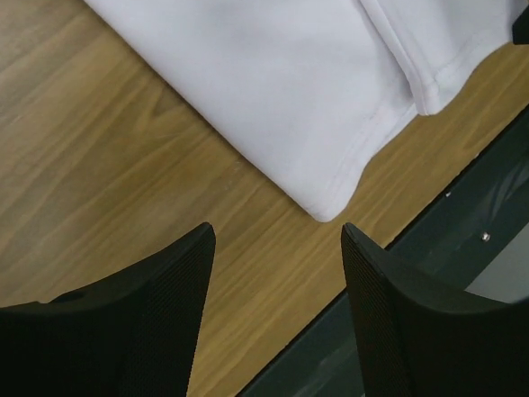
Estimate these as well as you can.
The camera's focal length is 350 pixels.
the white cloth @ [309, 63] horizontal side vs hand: right
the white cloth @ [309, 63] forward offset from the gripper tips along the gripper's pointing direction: 8.4 cm
